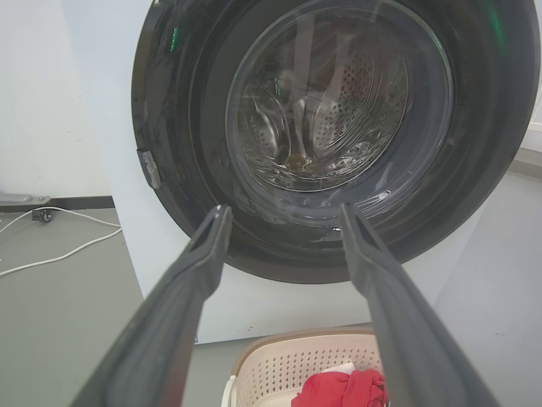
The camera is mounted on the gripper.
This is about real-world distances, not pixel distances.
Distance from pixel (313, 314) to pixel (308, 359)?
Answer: The 3D distance between pixel (308, 359) and pixel (313, 314) comes to 97 mm.
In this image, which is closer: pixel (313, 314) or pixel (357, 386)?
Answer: Comparing pixel (313, 314) with pixel (357, 386), the nearer to the camera is pixel (357, 386).
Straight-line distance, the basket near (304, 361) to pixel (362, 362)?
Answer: A string stretched from the basket near (304, 361) to pixel (362, 362) would measure 113 mm.
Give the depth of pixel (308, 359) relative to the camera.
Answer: Pixel (308, 359) has a depth from the camera of 511 mm.
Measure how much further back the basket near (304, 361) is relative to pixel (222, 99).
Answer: The distance from the camera to the basket near (304, 361) minus the distance to pixel (222, 99) comes out to 176 mm.
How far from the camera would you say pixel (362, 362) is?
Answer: The estimated depth of pixel (362, 362) from the camera is 517 mm.
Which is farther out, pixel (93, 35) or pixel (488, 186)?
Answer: In this photo, of pixel (93, 35) and pixel (488, 186), the more distant one is pixel (488, 186).
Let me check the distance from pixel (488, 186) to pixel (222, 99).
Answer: The 3D distance between pixel (488, 186) and pixel (222, 99) comes to 399 mm.
